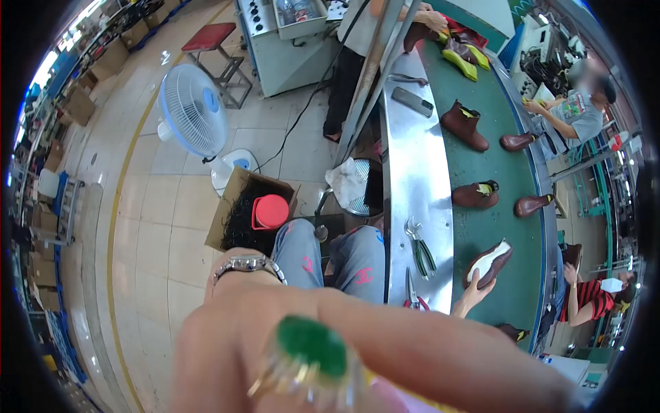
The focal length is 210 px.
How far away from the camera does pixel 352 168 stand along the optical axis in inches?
35.71

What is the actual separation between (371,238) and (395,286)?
158 millimetres

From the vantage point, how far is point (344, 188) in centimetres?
89.6

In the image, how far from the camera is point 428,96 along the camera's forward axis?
0.72m

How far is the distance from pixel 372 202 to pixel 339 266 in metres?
0.37

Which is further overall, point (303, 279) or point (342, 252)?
point (342, 252)

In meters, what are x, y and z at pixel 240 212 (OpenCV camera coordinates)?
(-0.479, 0.018, 1.056)

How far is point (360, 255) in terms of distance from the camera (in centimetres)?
57.0

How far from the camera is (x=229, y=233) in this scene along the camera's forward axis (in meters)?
1.05

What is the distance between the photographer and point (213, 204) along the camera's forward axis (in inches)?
51.09

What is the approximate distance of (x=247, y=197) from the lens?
108.9 cm

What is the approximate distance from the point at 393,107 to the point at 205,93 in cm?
70.3

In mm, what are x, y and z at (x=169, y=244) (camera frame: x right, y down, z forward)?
(-1177, 261, 1194)

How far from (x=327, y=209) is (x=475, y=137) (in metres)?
1.02

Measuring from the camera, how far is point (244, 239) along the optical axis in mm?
1022

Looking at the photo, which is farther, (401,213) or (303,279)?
(401,213)

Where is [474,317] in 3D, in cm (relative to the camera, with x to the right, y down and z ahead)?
(47.8, 36.2, 51.2)

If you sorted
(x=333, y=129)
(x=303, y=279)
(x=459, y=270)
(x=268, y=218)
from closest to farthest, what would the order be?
(x=303, y=279) < (x=459, y=270) < (x=268, y=218) < (x=333, y=129)

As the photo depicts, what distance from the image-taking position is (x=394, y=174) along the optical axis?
0.63m

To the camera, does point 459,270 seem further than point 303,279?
Yes

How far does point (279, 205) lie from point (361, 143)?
82.5 centimetres

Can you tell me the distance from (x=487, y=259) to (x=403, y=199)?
1.076 feet

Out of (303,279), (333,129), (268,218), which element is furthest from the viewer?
(333,129)
